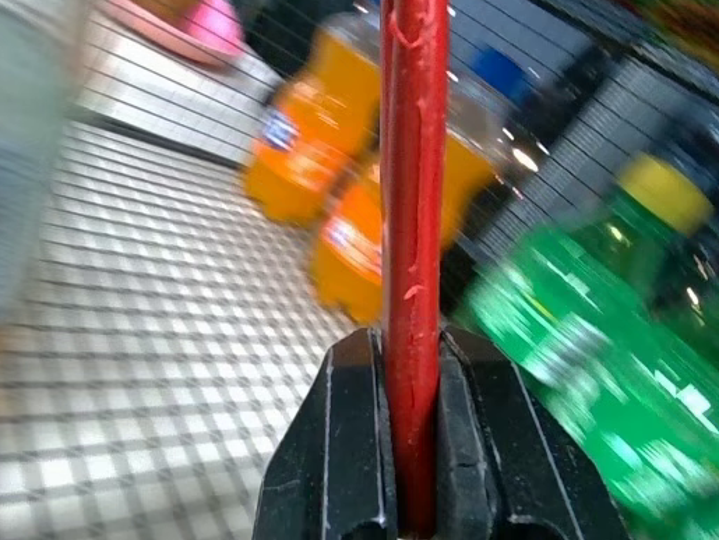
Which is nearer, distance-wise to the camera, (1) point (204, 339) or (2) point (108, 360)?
(2) point (108, 360)

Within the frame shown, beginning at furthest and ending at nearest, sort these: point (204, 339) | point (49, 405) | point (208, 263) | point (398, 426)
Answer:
point (208, 263)
point (204, 339)
point (49, 405)
point (398, 426)

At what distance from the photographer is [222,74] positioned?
563 mm

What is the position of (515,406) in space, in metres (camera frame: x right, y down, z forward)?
(0.020, 0.017, 0.070)

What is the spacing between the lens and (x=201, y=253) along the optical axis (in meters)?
0.283

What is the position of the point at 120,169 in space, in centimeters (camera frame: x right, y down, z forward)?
(-13.2, -5.5, 30.3)

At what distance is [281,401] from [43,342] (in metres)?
0.092

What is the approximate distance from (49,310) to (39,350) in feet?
0.069

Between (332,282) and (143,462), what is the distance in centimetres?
14.8

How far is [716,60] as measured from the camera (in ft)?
0.824

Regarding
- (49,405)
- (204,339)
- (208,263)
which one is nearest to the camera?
(49,405)

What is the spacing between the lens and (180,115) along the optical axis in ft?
1.375

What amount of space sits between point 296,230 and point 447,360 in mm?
290

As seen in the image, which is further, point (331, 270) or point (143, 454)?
point (331, 270)

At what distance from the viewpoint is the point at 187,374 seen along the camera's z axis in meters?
0.209

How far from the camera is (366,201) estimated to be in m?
0.285

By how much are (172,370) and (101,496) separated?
0.199ft

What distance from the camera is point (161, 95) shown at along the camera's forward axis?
16.78 inches

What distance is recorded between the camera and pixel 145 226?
0.273 m

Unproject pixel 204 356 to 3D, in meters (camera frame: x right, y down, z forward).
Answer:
(-0.063, 0.036, 0.222)

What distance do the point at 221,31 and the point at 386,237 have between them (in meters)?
0.566

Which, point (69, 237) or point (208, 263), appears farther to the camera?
point (208, 263)

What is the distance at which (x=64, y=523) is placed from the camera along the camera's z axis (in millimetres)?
140
